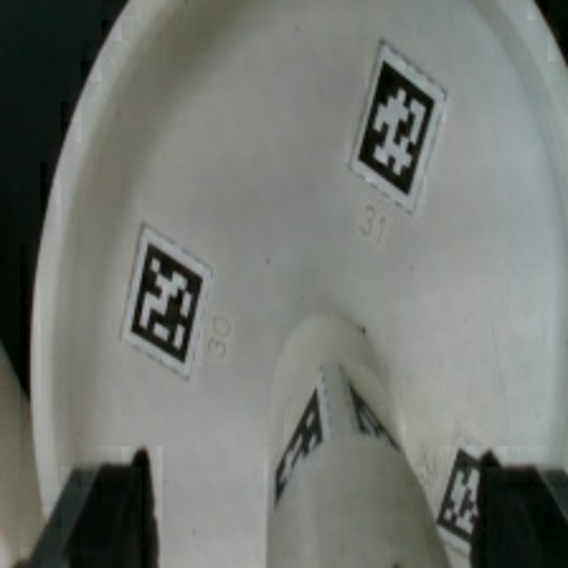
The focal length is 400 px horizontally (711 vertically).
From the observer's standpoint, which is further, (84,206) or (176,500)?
(176,500)

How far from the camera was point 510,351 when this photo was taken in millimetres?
152

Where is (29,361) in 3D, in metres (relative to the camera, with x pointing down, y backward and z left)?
(0.017, -0.149, 0.096)

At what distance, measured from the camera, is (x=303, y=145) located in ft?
0.454

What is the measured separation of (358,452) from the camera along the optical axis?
90 millimetres

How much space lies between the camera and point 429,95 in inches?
5.43

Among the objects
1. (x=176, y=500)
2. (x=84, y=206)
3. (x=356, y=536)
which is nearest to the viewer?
(x=356, y=536)

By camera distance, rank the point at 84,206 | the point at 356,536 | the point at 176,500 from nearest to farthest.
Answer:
the point at 356,536 → the point at 84,206 → the point at 176,500

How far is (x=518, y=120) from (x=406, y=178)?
0.130 ft

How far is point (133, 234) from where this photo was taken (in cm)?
14.0

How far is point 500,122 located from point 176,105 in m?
0.111

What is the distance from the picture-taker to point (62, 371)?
140 mm

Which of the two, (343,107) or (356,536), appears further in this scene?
(343,107)

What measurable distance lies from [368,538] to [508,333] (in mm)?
103

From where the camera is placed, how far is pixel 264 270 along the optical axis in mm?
144

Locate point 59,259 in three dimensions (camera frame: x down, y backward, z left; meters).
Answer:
(-0.003, -0.129, 0.073)

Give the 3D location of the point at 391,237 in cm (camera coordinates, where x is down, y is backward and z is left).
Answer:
(-0.9, -14.4, -3.7)

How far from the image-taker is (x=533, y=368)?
15.3 cm

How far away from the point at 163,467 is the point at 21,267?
6.5 cm

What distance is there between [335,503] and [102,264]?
3.91 inches

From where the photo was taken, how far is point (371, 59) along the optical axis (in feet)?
0.444
